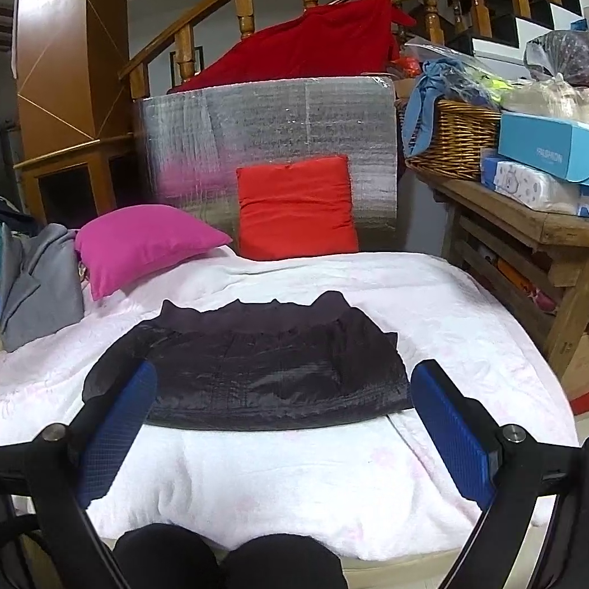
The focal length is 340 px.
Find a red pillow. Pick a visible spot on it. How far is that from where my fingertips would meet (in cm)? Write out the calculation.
Where the fingertips would meet: at (282, 356), depth: about 12.9 cm
Red pillow: at (297, 206), depth: about 118.9 cm
Forward = object depth - fingertip depth = 118.9 - 12.9 = 106.0 cm
Right of the fingertips: about 6.0 cm
Down from the fingertips: about -23.1 cm
Straight-line distance = sqrt(forward^2 + right^2 + down^2) = sqrt(106.0^2 + 6.0^2 + (-23.1)^2) = 108.7 cm
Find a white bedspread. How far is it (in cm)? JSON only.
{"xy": [372, 489], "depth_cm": 36.7}
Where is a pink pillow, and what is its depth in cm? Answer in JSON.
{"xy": [126, 244], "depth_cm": 83.5}
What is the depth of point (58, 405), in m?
0.523
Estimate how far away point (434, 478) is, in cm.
36.4
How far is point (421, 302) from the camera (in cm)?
76.1
